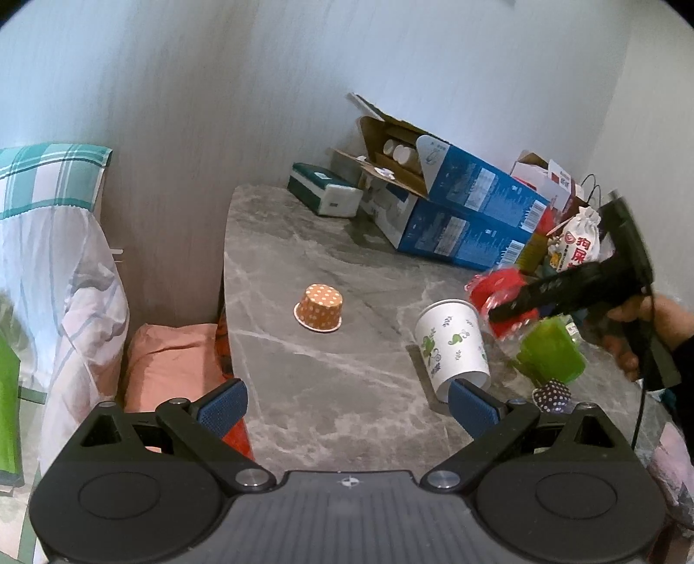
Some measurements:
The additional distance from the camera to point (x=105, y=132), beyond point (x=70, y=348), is 7.1 cm.
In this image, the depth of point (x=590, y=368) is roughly 45.1 cm.
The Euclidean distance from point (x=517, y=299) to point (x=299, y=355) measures 21.0 cm.
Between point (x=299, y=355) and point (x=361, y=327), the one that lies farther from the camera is point (x=361, y=327).
